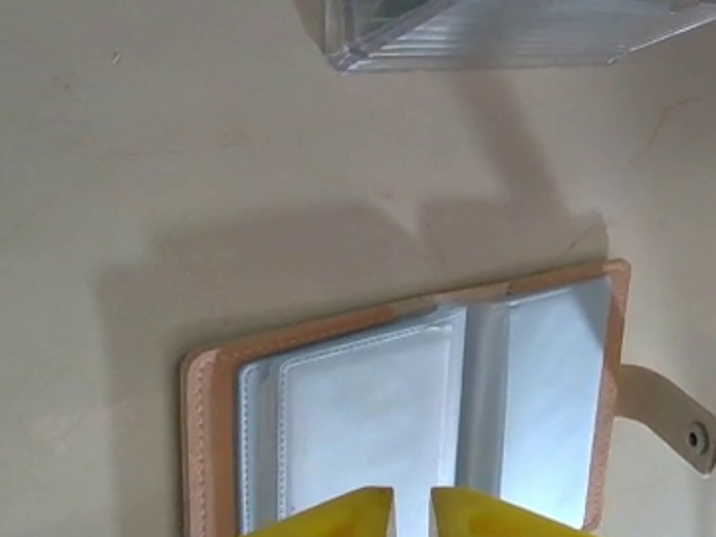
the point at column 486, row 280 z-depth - 229 millimeters
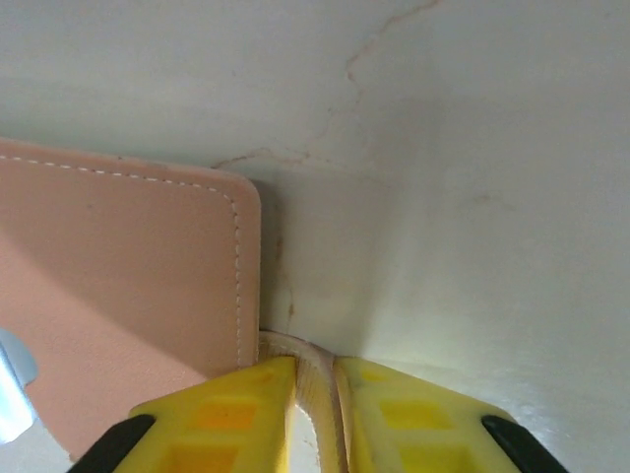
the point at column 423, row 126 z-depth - 59 millimeters
